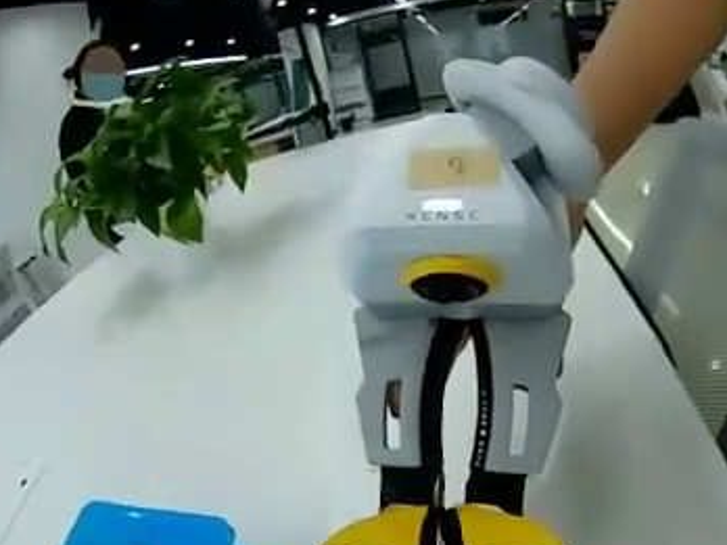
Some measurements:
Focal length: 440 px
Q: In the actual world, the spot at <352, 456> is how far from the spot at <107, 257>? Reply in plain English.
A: The direct distance between the spot at <352, 456> and the spot at <107, 257> works out to 1115 millimeters.
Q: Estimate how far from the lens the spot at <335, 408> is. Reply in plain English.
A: From the viewpoint of this photo, the spot at <335, 408> is 319 millimeters away.
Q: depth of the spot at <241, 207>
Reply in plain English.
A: The distance between the camera and the spot at <241, 207> comes out to 1071 millimeters.
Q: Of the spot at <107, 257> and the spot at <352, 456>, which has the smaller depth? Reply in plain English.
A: In the depth comparison of the spot at <107, 257> and the spot at <352, 456>, the closer one is the spot at <352, 456>.
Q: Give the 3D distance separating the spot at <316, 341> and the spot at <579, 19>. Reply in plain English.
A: A straight line from the spot at <316, 341> to the spot at <579, 19> would be 6360 millimeters long.
